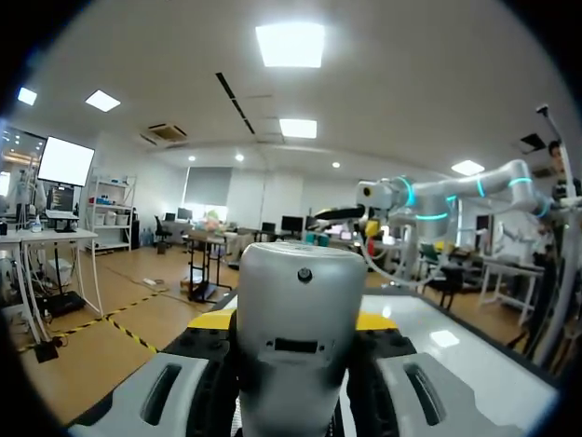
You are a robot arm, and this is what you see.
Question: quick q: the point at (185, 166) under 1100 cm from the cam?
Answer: yes

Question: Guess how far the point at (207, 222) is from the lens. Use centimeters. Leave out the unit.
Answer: 205.6

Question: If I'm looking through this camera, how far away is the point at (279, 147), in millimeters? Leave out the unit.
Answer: 3885

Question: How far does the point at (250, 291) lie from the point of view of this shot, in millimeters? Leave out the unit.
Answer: 71

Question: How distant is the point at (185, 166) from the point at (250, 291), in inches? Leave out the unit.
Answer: 240.9

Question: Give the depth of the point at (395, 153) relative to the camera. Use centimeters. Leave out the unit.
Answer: 341.4

